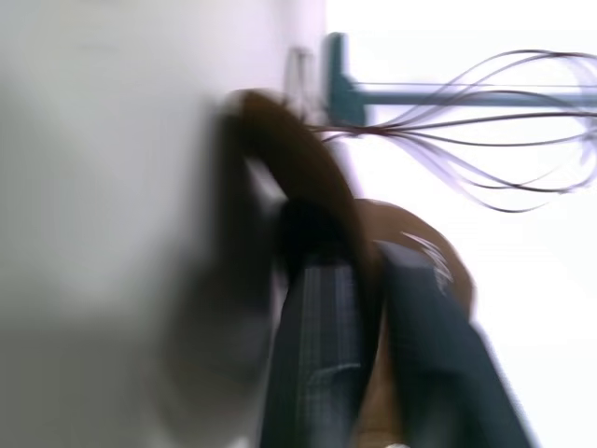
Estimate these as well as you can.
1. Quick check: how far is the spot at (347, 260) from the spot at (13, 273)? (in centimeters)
6.1 centimetres
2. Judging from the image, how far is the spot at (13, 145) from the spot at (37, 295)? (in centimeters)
2.7 centimetres
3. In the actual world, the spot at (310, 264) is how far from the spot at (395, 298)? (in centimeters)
1.8 centimetres
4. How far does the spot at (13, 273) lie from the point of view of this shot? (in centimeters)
6.3 centimetres
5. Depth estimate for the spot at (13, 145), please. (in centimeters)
6.2 centimetres
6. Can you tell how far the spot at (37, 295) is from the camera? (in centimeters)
6.8 centimetres
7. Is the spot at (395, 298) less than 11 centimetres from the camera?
Yes
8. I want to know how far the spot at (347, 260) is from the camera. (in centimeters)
7.8 centimetres
